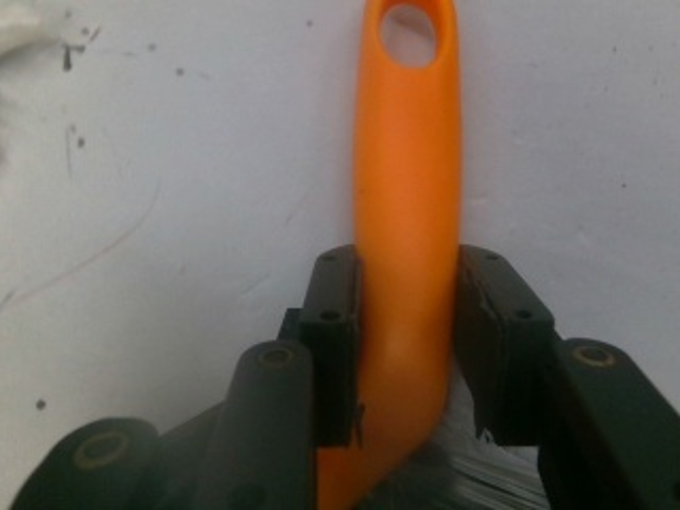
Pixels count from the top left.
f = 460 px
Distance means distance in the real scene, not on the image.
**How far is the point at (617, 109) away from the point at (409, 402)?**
9.4 centimetres

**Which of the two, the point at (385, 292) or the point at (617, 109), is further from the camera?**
the point at (617, 109)

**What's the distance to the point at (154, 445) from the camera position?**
5.9 centimetres

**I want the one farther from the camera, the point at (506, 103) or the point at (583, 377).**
the point at (506, 103)

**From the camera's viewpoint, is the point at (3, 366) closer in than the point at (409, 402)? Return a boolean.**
false

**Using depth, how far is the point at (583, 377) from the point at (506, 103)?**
8.1 centimetres

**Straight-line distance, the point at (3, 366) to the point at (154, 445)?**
7.5 centimetres

